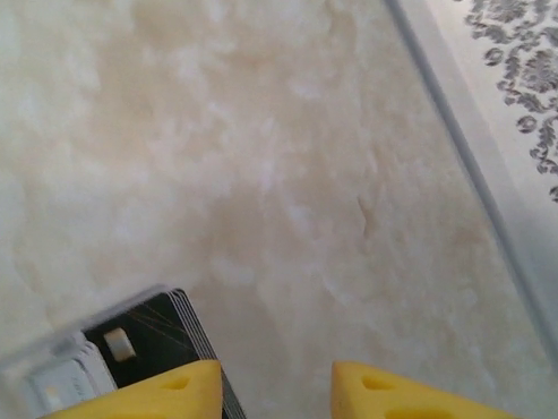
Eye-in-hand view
Estimate the distance from the camera to the black card seen at (x=156, y=330). Reply in plain English. Judging by eye, the black card seen at (x=156, y=330) is 6.2 inches from the camera.
Depth reading at the spot at pixel (x=181, y=92)? Reply in plain English. In camera coordinates, the spot at pixel (x=181, y=92) has a depth of 10.3 inches.
How far would I have to move to get from the black card seen at (x=156, y=330) to the spot at pixel (x=67, y=14) in a straight line? Reply in plain English. The distance of the black card seen at (x=156, y=330) from the spot at pixel (x=67, y=14) is about 7.4 inches.
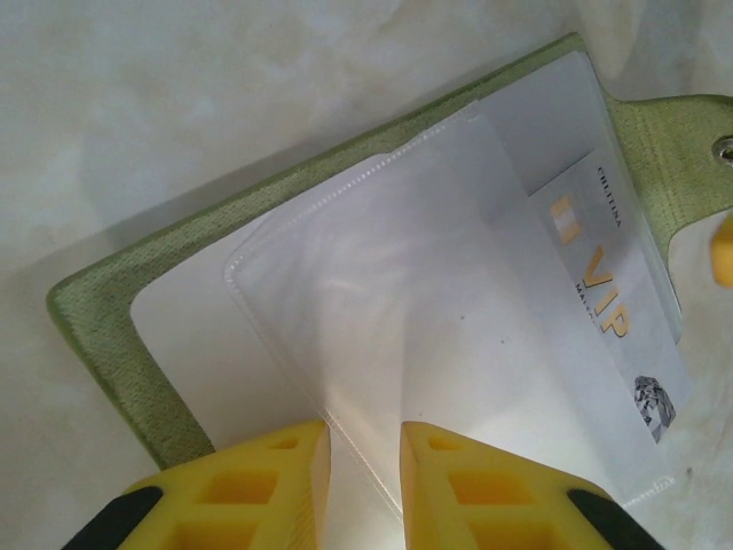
Estimate the distance from the camera to the olive-green card holder seen at (x=92, y=321). Reply in plain English. Judging by eye, the olive-green card holder seen at (x=92, y=321) is 3.1 inches from the camera.
Depth reading at the spot at pixel (x=210, y=407)? Reply in plain English. In camera coordinates, the spot at pixel (x=210, y=407) has a depth of 3.4 inches.
How far would I have to move to get from the spot at pixel (x=75, y=390) to the olive-green card holder seen at (x=92, y=321) in a straight line? Reply in plain English. The distance of the spot at pixel (x=75, y=390) from the olive-green card holder seen at (x=92, y=321) is about 0.5 inches.
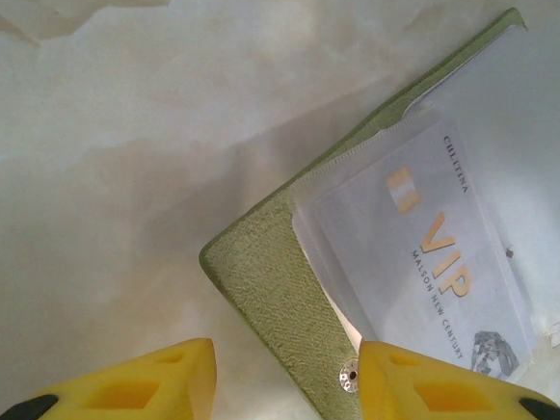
Estimate the distance from the camera to the snap button seen at (x=348, y=375). Reply in plain English. Judging by eye, the snap button seen at (x=348, y=375) is 4.6 inches from the camera.
Depth reading at the spot at pixel (x=258, y=184)? Reply in plain English. In camera coordinates, the spot at pixel (x=258, y=184) has a depth of 4.4 inches.
How far would I have to move to get from the spot at pixel (x=546, y=230) to the spot at pixel (x=466, y=257) in a straight line? Reply in plain English. The distance of the spot at pixel (x=546, y=230) from the spot at pixel (x=466, y=257) is about 2.0 inches.
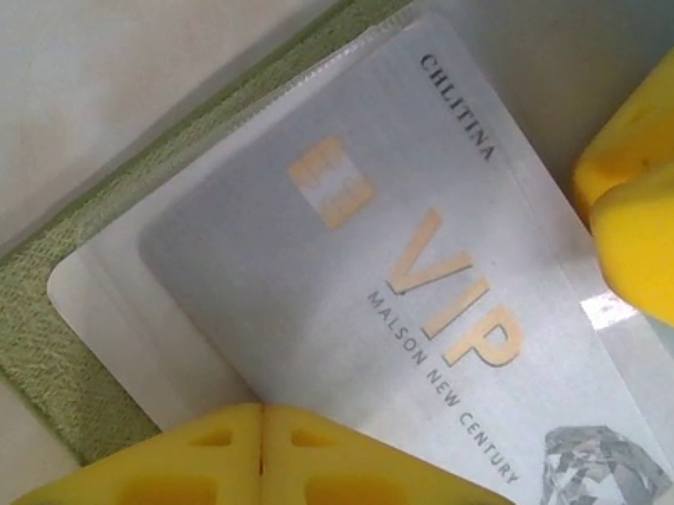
Estimate the distance from the camera to the spot at pixel (x=290, y=229). Reply in plain English. Judging by eye, the spot at pixel (x=290, y=229) is 3.7 inches from the camera.
Depth reading at the silver VIP credit card seen at (x=401, y=294)? Reply in plain English. In camera coordinates, the silver VIP credit card seen at (x=401, y=294) has a depth of 3.9 inches.
How far would I have to move to get from the silver VIP credit card seen at (x=401, y=294) to the spot at pixel (x=414, y=292) in a straight line? Reply in plain English. The distance of the silver VIP credit card seen at (x=401, y=294) from the spot at pixel (x=414, y=292) is about 0.1 inches.
